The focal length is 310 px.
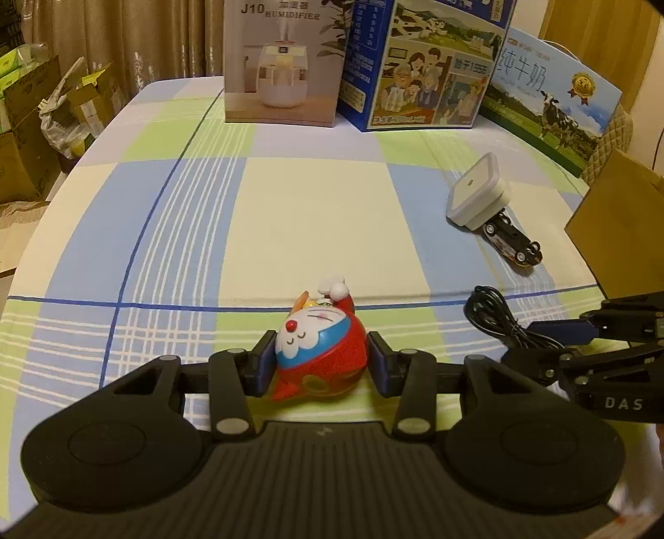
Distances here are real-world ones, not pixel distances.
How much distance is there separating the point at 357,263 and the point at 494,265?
0.128 meters

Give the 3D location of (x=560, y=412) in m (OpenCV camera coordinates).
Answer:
(0.058, 0.036, 0.052)

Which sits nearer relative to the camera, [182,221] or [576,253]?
[182,221]

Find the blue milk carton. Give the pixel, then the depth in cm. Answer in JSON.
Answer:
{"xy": [427, 66], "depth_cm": 31.6}

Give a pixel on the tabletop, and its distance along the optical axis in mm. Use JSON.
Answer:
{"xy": [290, 216], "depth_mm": 249}

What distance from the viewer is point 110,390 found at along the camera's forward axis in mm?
64

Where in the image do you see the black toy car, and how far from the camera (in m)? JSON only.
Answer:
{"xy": [514, 245], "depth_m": 0.237}

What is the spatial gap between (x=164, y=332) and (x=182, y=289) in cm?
3.4

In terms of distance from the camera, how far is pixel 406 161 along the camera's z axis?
0.331m

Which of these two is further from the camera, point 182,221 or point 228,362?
point 182,221

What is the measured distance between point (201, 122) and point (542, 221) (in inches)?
17.17

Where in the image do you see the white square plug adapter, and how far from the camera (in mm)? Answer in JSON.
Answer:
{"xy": [477, 197], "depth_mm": 235}

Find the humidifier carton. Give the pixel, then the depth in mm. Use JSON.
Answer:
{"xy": [281, 62], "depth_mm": 288}

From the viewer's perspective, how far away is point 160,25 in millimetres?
884

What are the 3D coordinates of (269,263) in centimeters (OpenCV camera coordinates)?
(-3.8, 0.0, 21.7)

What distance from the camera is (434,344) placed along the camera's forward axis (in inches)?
7.51

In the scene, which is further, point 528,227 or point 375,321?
point 528,227

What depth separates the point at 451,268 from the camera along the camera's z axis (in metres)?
0.236

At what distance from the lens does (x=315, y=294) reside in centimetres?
20.6

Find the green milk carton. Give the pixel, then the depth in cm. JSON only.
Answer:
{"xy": [552, 104], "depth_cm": 38.7}

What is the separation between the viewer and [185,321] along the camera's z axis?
0.179 m

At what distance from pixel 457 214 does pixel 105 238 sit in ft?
0.998

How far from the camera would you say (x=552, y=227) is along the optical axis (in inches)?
11.84
